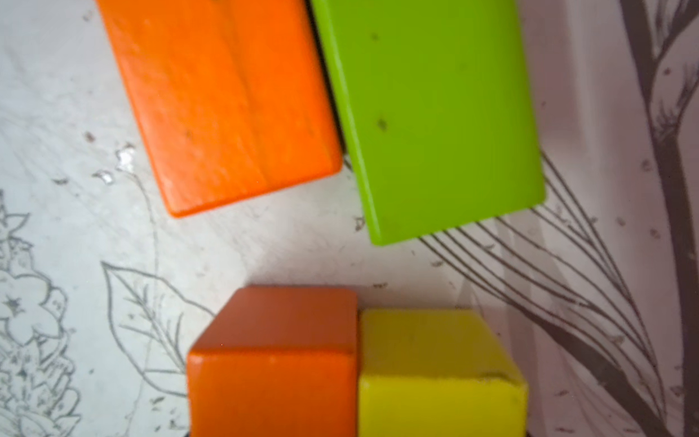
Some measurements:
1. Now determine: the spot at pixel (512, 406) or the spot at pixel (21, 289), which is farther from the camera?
the spot at pixel (21, 289)
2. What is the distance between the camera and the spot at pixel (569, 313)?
10 cm
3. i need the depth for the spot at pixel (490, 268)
9 cm
